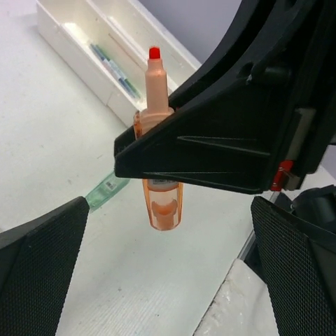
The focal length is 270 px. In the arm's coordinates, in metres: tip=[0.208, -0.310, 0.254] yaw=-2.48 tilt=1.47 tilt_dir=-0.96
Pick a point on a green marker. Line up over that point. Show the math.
Green marker: pixel (104, 192)
Spot straight below the gripper: (83, 295)
Error right in the image ~ 0.001 m
Error up in the image ~ 0.133 m
Image right, in the arm's axes = (cos(yaw), sin(yaw)) = (cos(-2.48), sin(-2.48)) = (-0.789, -0.614)
Image up, in the arm's axes = (-sin(yaw), cos(yaw)) = (0.614, -0.789)
Move = error right * image right + error up * image up = 0.001 * (-0.789, -0.614) + 0.133 * (0.614, -0.789) = (0.081, -0.106) m
Goal = tip + move = (0.208, -0.310) + (0.081, -0.106) = (0.289, -0.416) m
Length of the move = sqrt(0.081**2 + (-0.106)**2) = 0.133 m
Lined up before moving (within 0.02 m)? 0.133 >= 0.02, so no
